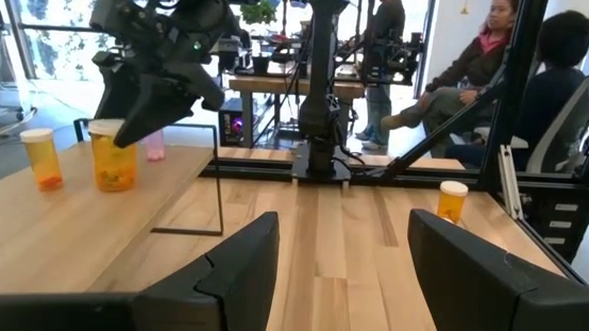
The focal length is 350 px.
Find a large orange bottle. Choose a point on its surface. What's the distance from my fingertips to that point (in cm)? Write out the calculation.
Where the fingertips would meet: pixel (343, 226), depth ≈ 11.0 cm
Large orange bottle: pixel (113, 160), depth ≈ 35.4 cm
Ahead = object depth − fingertip depth = 35.4 − 11.0 = 24.4 cm
Right of the fingertips ≈ -21.6 cm
Down from the fingertips ≈ -2.5 cm
Distance = √(ahead² + right² + down²) = √(24.4² + (-21.6)² + (-2.5)²) = 32.7 cm
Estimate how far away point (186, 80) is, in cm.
33.4
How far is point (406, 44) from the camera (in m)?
2.11
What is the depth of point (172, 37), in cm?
36.7
